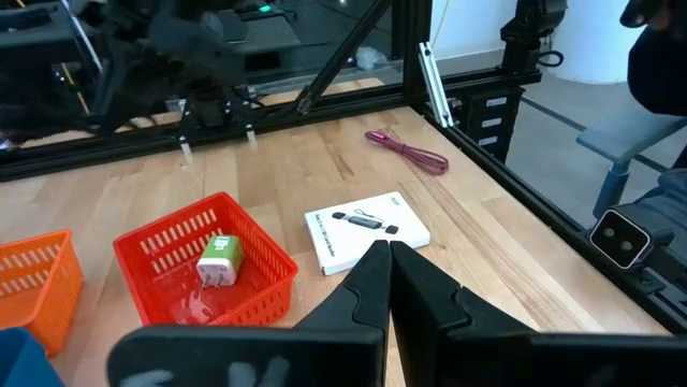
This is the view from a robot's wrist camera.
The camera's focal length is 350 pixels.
**depth of the green-white plug at pixel (220,261)
In inches, please.**
12.7 in.

**Tell me the distance from the viewpoint to pixel (557,161). In inches, please.**
Approximately 67.9 in.

**depth of pixel (317,106)
In inches, please.**
25.4 in, roughly.

**Guess how far pixel (532,106) is from the lens. In inches, please.**
Pixel (532,106) sits about 88.4 in away.

**Looking at this photo, what's the depth of pixel (450,39)? In inches, please.**
I'd estimate 117.0 in.

**What's the additional depth of pixel (73,219) compared with pixel (425,307)? In inches, please.**
Looks like 15.0 in.

